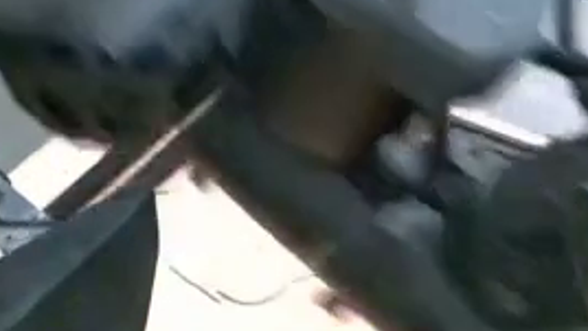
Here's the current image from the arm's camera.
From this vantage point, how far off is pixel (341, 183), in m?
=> 0.217 m
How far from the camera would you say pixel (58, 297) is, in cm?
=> 7.4 cm
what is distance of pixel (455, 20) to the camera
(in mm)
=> 170 mm
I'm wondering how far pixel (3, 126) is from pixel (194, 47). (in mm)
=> 2458 mm
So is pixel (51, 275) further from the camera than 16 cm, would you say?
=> Nope
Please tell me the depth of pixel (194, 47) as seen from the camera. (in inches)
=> 8.8 in
